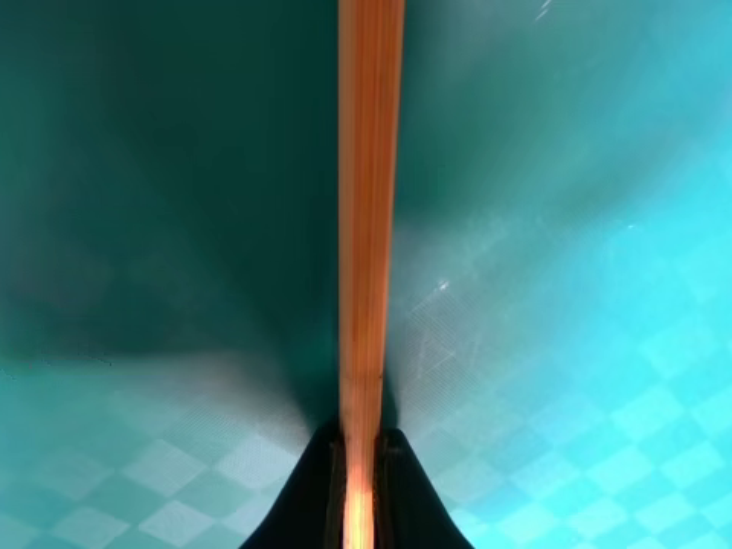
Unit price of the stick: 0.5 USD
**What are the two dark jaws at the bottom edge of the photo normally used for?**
Gripping objects

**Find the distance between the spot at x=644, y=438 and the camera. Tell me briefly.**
The depth is 10.5 cm.

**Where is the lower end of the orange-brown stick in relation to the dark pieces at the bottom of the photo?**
Between the two dark pieces

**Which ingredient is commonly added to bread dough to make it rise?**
Yeast

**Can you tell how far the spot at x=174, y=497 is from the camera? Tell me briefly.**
About 10.1 cm from the camera.

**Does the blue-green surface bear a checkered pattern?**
Yes, the surface bears a checkered pattern.

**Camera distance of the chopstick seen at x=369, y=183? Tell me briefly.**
About 6.9 cm.

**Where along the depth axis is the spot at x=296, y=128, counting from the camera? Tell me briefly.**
Looks like 6.5 cm.

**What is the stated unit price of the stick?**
0.5 USD

